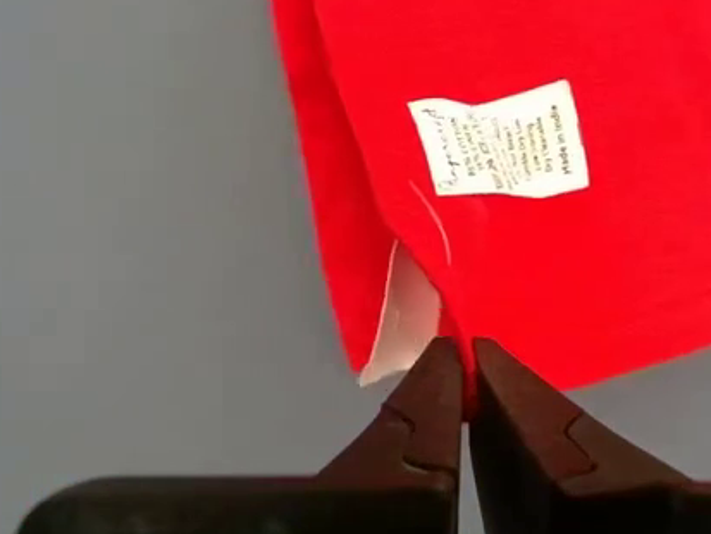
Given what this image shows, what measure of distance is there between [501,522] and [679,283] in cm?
11.5

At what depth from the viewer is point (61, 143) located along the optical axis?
195 millimetres

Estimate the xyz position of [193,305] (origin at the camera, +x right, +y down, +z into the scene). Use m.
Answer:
(-0.053, 0.013, 0.194)

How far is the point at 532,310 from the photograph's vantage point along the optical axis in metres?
0.162

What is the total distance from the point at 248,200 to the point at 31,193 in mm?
72

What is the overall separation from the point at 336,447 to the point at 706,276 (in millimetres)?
132

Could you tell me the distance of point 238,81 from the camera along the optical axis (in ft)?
0.613

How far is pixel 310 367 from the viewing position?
0.192 meters

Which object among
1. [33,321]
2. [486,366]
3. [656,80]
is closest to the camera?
[486,366]

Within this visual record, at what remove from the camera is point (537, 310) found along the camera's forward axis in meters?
0.162

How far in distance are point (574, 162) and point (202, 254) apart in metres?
0.123

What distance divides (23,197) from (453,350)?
16.7cm

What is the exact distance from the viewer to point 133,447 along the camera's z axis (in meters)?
0.200

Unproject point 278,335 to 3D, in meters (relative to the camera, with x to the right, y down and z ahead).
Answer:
(-0.025, 0.023, 0.192)

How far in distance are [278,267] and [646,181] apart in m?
0.120

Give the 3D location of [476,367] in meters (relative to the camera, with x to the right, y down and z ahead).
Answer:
(0.020, 0.016, 0.089)

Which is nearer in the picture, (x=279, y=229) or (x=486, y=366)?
(x=486, y=366)

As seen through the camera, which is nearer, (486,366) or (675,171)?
(486,366)

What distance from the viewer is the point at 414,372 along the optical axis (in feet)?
0.283

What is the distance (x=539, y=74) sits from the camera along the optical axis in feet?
0.532

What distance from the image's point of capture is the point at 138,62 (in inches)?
7.47

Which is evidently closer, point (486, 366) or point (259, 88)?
point (486, 366)

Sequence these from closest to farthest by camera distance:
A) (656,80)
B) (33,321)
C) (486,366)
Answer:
(486,366) → (656,80) → (33,321)
